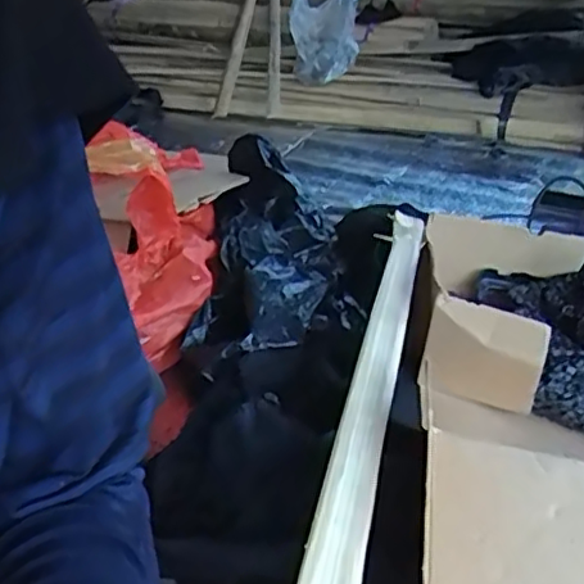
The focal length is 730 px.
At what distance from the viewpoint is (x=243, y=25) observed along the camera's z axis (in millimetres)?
1634

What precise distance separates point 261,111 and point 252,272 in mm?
811

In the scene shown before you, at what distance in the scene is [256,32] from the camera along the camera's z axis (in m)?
1.631

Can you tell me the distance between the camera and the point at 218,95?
1.562 metres

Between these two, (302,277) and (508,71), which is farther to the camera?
(508,71)

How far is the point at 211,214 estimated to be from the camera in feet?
3.061

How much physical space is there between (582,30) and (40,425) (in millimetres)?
1238

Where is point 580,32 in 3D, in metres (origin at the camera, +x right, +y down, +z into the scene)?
(0.496, -0.445, 1.252)

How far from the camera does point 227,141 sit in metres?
1.493

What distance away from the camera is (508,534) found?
512 mm

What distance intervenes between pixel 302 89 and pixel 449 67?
310mm

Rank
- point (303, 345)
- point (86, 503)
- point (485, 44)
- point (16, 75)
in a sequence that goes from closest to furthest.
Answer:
point (16, 75)
point (86, 503)
point (303, 345)
point (485, 44)

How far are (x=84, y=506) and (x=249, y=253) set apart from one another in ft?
1.998

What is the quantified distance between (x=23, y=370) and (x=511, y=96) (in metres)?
1.271

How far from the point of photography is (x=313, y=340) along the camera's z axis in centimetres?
71.1

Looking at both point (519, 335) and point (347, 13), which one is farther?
point (347, 13)

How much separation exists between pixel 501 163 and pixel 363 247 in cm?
40.7

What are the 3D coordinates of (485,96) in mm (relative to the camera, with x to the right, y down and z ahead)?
(364, -367, 1371)

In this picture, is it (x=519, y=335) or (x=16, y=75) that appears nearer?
(x=16, y=75)

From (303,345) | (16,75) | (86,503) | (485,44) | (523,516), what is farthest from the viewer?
(485,44)

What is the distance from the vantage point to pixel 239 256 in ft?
2.882

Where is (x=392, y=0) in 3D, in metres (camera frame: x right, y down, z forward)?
(0.215, -0.625, 1.559)

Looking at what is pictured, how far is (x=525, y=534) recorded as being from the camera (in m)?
0.514
